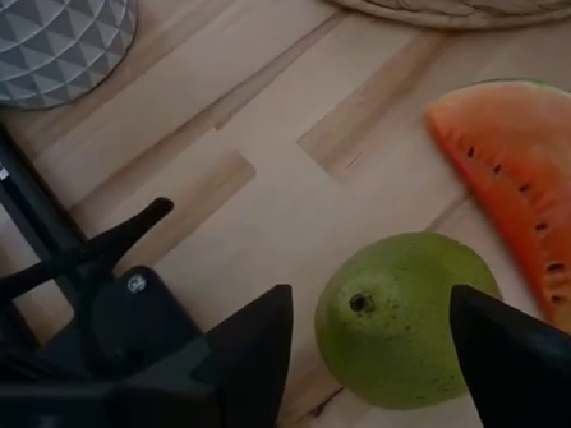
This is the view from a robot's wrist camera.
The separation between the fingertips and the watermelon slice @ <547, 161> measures 5 inches.
